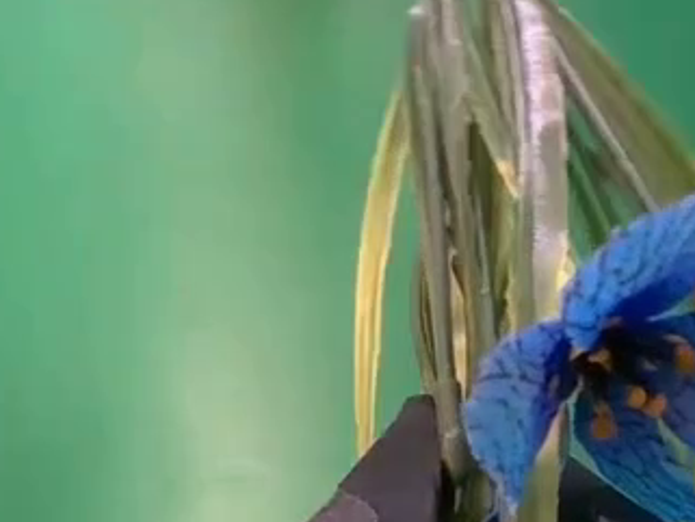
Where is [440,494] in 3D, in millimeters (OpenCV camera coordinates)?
(10, 25, 73)

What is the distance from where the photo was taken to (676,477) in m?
0.081

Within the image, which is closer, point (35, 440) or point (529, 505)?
point (529, 505)

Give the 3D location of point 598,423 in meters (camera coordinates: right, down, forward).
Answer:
(0.031, 0.020, 0.084)

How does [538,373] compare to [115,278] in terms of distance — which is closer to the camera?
[538,373]

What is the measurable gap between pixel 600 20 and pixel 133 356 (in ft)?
1.043

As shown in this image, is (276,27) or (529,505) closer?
(529,505)

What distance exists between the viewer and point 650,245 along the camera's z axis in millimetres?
77

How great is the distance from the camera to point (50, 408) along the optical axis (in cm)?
36.8

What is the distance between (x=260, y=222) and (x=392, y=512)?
0.325 metres

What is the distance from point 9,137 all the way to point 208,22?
13.0cm

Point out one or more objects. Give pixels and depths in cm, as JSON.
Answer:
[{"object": "blue spray", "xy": [657, 375], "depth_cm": 8.1}]

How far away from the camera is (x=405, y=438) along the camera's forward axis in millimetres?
87

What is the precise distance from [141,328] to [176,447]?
2.58 inches

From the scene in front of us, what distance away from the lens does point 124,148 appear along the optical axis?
0.404 m

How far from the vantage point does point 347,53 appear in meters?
0.408

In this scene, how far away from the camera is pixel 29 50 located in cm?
42.7

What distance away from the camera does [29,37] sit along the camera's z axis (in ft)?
1.408
